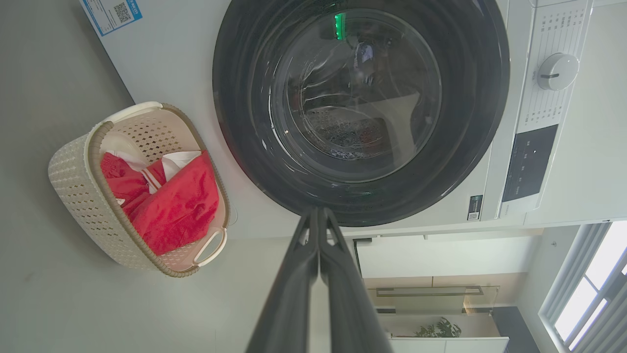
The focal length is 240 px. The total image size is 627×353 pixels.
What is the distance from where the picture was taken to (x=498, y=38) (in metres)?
0.285

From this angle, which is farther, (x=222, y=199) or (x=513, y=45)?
(x=222, y=199)

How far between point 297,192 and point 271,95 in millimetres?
188

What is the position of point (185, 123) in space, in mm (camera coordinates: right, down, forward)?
(-230, -116, 425)

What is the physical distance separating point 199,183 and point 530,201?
0.647m

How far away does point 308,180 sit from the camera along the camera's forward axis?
493 millimetres

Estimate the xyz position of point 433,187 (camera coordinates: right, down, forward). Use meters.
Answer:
(0.210, -0.003, 0.420)

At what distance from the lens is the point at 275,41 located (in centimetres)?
37.9

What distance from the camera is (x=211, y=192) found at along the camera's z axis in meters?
0.473

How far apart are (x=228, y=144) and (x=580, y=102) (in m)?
0.603

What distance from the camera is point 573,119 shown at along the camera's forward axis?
39.6 centimetres

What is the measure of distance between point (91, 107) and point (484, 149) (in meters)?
0.664

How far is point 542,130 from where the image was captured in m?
0.383

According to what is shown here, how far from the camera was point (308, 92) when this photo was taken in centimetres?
44.4

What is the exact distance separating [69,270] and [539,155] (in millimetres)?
799

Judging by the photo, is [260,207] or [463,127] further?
[260,207]

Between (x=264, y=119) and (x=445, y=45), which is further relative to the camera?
(x=264, y=119)

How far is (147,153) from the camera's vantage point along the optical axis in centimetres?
43.7

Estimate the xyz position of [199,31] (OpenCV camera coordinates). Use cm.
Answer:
(-17.6, -24.2, 35.9)

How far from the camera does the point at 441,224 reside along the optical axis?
505 mm

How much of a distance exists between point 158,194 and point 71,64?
268 millimetres
